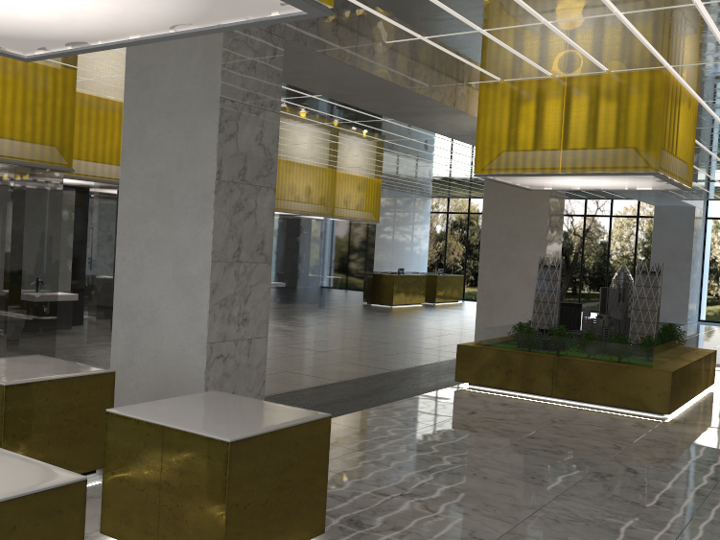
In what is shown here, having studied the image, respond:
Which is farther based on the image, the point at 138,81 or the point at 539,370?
the point at 539,370

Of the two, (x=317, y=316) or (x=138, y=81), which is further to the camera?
(x=317, y=316)

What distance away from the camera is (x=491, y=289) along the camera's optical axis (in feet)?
74.7

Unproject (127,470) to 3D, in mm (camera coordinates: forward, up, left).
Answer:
(6463, -1645, 1870)

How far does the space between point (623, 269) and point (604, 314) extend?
123 cm

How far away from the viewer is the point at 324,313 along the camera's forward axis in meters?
33.2

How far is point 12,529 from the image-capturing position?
4.19 m

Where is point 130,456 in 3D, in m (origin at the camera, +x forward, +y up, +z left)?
(6.44, -1.52, 1.83)

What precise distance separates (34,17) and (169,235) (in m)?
4.89

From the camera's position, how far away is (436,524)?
837 centimetres

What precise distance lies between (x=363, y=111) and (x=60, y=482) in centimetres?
1657

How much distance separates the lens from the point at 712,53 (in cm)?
1427

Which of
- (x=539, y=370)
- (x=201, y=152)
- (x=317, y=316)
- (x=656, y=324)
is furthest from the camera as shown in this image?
(x=317, y=316)

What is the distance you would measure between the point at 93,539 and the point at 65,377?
6.01ft

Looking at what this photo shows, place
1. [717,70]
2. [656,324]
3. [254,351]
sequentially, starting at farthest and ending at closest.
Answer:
1. [656,324]
2. [717,70]
3. [254,351]

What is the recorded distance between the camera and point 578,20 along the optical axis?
1230cm

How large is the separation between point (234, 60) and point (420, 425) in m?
6.24

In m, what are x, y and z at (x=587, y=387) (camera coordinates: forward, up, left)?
(16.20, -2.11, -3.90)

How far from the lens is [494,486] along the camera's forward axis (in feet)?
32.8

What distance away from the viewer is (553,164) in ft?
52.9

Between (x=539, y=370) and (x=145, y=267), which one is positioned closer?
(x=145, y=267)

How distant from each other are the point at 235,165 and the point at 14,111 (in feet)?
21.3

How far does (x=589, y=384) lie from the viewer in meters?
16.2
